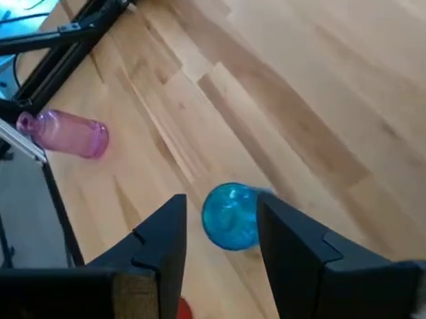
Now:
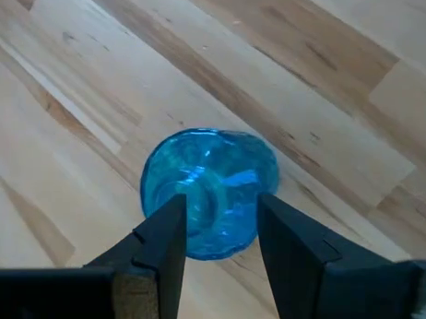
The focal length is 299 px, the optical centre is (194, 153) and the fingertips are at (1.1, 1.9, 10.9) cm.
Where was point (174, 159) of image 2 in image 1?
[224, 195]
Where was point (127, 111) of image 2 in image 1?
[205, 159]
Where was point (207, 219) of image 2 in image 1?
[230, 226]
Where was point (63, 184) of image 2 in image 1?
[152, 192]
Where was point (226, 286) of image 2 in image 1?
[232, 277]
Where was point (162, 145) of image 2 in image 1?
[220, 186]
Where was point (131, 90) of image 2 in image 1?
[210, 148]
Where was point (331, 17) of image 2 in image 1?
[339, 142]
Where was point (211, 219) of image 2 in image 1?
[231, 227]
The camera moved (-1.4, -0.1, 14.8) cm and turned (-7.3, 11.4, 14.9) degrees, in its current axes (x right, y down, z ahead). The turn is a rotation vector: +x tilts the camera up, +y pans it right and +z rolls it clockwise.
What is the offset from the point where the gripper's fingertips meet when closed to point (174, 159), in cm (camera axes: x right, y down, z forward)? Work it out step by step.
Match in image 1: (224, 195)
Lens distortion: small
With the camera's turn undone = (224, 195) rotated by (7.3, -11.4, -14.9) degrees = (170, 156)
Shift in x = 170 - 174 = -4 px, too small to triangulate
Depth by eye: about 13.9 cm
Right of the camera = (x - centre x) * depth / focal length = (174 - 194) * 13.9 / 299 = -0.9 cm
Down from the camera = (y - centre y) * depth / focal length = (159 - 153) * 13.9 / 299 = 0.3 cm
Offset = (right, down, depth) - fingertips = (-0.9, 0.3, 13.9) - (1.1, 1.9, 10.9) = (-2.0, -1.6, 3.0) cm
Between the fingers? no
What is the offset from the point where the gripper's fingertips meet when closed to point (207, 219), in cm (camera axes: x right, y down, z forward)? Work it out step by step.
Match in image 1: (230, 226)
Lens distortion: small
With the camera's turn undone = (230, 226) rotated by (7.3, -11.4, -14.9) degrees = (183, 183)
Shift in y = 183 - 219 = -36 px
Pixels from centre = 183 - 153 = 30 px
Depth = (focal length * move down - pixels from centre * move ahead) / shift = (299 * (-0.1) - 30 * 14.8) / (-36) = (-29.9 - 444) / (-36) = -473.9 / (-36) = 13.2 cm
Right of the camera = (x - centre x) * depth / focal length = (207 - 194) * 13.2 / 299 = 0.6 cm
Down from the camera = (y - centre y) * depth / focal length = (219 - 153) * 13.2 / 299 = 2.9 cm
Offset = (right, down, depth) - fingertips = (0.6, 2.9, 13.2) - (1.1, 1.9, 10.9) = (-0.5, 1.0, 2.3) cm
Between the fingers? no
